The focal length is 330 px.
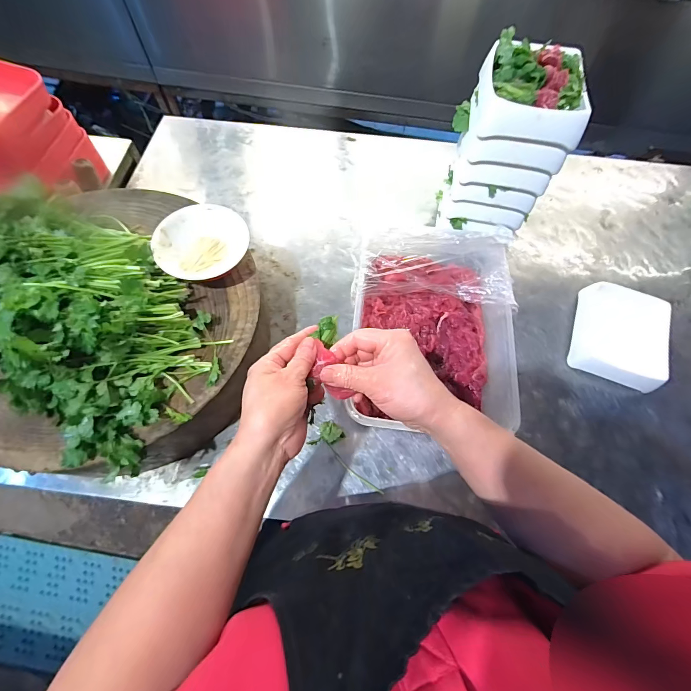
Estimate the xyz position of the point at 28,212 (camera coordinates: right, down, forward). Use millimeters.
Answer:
(-403, -168, 424)

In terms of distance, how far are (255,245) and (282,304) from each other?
0.131m

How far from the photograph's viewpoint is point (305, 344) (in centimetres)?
32.8

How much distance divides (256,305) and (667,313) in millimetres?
622

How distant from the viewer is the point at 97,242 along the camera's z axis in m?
0.430

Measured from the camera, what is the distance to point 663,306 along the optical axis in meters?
0.521

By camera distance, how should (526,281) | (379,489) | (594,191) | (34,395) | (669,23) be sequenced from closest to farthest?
1. (34,395)
2. (379,489)
3. (526,281)
4. (594,191)
5. (669,23)

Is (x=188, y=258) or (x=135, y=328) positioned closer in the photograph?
(x=135, y=328)

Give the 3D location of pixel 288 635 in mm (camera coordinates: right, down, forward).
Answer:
(-30, 154, 178)

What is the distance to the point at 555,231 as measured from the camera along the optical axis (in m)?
0.641

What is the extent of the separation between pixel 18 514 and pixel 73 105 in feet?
4.970

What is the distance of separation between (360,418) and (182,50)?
1984 mm

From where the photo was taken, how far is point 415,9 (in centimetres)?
130.5

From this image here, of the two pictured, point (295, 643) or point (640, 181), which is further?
point (640, 181)

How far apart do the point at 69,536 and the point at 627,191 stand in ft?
5.869

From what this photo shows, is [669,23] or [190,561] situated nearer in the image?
[190,561]

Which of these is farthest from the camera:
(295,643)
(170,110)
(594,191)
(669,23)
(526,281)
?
(170,110)

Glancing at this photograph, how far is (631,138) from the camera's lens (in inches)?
39.72

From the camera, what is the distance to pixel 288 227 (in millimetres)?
652

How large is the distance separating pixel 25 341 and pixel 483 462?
439 mm

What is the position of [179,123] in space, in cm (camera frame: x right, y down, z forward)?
(-36.7, -49.1, 73.9)

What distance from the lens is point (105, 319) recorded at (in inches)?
14.68

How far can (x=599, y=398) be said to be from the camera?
51.7 cm
